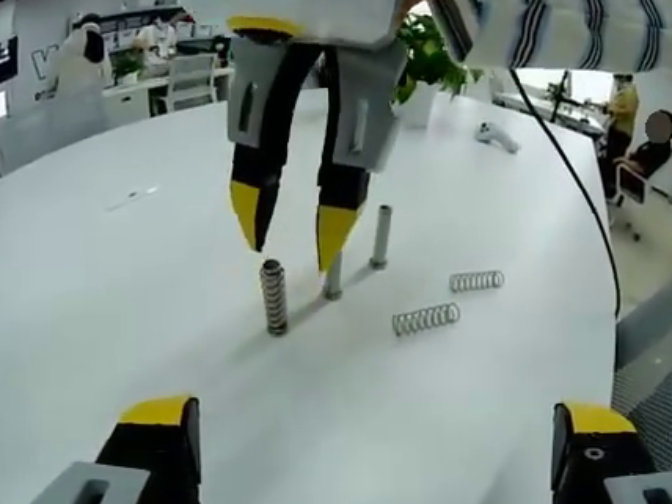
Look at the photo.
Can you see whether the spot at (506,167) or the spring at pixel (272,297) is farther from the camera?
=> spot at (506,167)
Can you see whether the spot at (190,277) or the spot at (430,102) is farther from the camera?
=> spot at (430,102)
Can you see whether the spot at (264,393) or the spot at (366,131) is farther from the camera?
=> spot at (264,393)
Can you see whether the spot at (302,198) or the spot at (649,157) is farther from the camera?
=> spot at (649,157)
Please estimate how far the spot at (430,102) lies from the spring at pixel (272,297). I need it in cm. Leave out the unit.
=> 73.9
